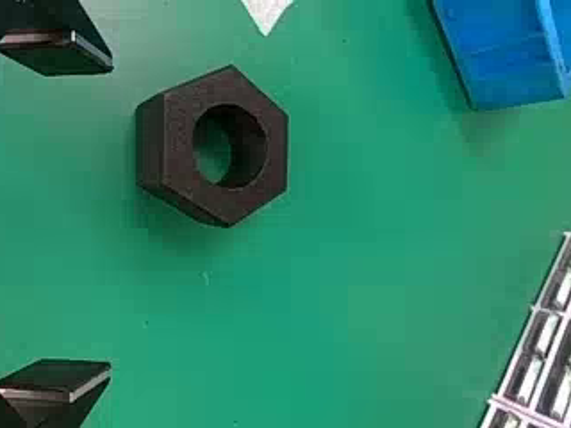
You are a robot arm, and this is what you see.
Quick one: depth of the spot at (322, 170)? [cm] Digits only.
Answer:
34
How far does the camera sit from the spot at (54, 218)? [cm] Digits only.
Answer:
23
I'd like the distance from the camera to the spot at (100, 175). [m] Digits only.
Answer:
0.24
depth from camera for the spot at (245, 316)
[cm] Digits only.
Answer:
31
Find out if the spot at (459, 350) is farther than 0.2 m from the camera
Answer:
yes
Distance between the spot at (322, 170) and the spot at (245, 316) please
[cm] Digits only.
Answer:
14
